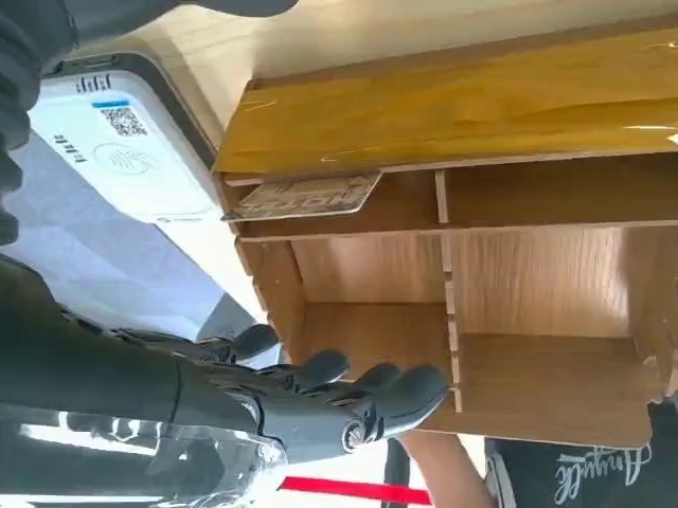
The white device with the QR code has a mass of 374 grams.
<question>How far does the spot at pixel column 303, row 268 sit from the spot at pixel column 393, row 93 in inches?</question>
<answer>Approx. 5.0 inches.</answer>
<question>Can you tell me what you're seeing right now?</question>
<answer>I see dark robotic hands near a brown wooden organizer with open compartments and a card in one of them, with a white device bearing a QR code beside it and part of a person in the background.</answer>
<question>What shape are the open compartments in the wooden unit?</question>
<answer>The open compartments are rectangular.</answer>
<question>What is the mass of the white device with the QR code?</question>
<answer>374 grams</answer>
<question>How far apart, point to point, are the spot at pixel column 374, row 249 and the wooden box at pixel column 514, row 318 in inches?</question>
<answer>Approx. 3.6 inches.</answer>
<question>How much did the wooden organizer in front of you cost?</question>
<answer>I can't tell what it cost from the photo.</answer>
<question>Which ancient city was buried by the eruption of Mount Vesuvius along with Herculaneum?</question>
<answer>Pompeii</answer>
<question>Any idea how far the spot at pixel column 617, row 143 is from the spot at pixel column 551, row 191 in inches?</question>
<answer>Approx. 1.4 inches.</answer>
